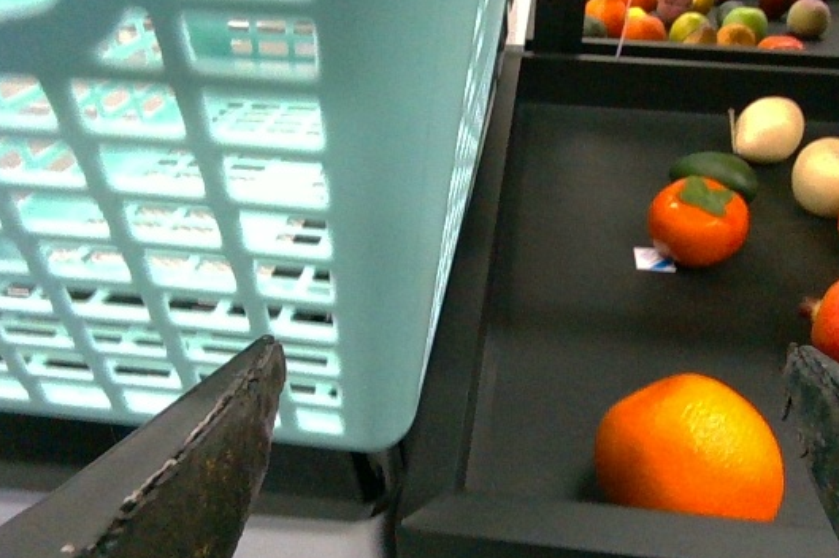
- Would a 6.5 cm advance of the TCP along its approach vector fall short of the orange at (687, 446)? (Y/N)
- Y
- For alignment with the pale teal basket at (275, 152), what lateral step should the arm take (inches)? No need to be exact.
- left: 2 in
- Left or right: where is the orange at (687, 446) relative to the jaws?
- right
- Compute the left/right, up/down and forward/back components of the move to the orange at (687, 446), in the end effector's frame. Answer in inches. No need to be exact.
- right: 4 in, down: 6 in and forward: 5 in
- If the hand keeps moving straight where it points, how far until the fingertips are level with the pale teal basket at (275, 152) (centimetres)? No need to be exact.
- 6 cm
